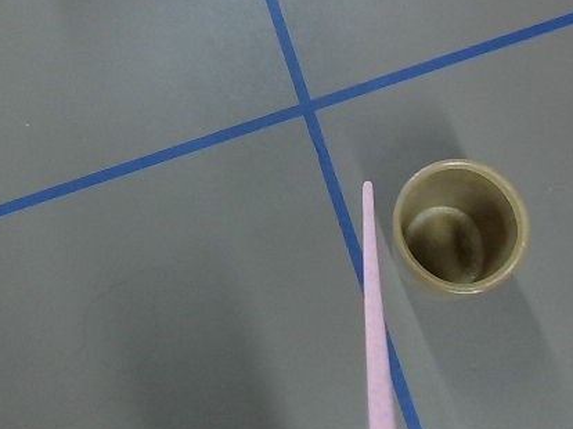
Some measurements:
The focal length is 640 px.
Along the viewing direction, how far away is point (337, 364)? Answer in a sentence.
It's roughly 0.500 m from the lens.
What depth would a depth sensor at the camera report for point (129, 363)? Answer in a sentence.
The camera is 0.524 m from point (129, 363).
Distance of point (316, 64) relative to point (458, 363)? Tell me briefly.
roughly 0.270 m
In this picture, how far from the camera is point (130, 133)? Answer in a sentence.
Point (130, 133) sits about 0.556 m away.
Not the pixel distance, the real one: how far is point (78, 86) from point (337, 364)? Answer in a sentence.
They're about 0.326 m apart.
